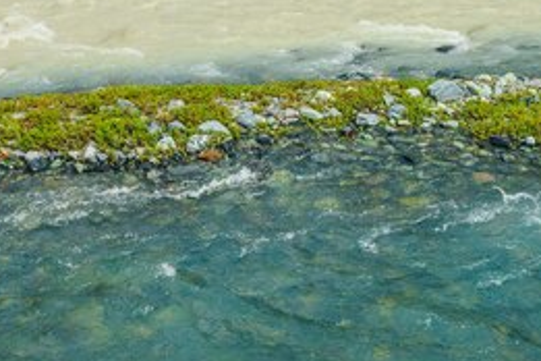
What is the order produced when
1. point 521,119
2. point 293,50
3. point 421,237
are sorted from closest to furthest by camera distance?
point 421,237 → point 521,119 → point 293,50

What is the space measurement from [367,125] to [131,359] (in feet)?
24.1

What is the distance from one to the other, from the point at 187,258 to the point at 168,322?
5.03ft

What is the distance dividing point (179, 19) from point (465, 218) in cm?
1423

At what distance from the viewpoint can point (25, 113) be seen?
1680 cm

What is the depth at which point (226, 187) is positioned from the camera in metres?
14.0

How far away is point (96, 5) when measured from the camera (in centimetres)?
2648

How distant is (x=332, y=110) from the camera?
16180 mm

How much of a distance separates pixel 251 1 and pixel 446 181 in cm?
1403

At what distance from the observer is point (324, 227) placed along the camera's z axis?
41.1ft

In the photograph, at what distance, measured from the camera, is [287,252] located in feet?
39.2

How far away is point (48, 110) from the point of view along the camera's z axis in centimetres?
1674

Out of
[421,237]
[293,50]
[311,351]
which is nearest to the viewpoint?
[311,351]

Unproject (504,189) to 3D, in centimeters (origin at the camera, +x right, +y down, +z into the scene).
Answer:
(365, 14, 1330)

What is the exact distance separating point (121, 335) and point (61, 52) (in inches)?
528

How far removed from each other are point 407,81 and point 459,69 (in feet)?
7.62

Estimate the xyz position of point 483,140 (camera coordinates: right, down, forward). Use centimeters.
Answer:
(372, -71, 1496)

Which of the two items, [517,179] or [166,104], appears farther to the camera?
[166,104]

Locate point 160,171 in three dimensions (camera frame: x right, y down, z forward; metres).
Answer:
(-1.80, -0.14, 14.79)

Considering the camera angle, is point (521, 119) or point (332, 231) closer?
point (332, 231)

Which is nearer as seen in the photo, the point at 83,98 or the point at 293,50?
the point at 83,98

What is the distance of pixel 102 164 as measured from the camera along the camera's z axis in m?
15.0

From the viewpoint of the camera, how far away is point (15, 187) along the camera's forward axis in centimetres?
1450
